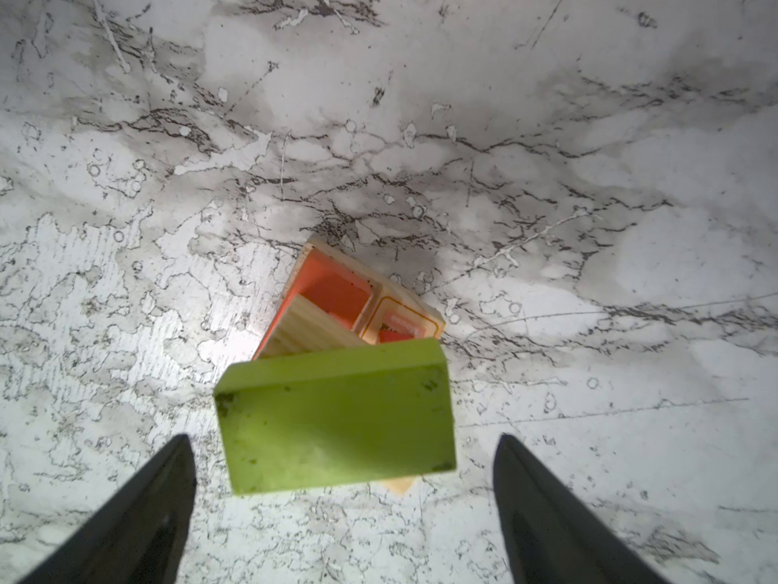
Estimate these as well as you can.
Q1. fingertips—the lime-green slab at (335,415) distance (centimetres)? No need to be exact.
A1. 1

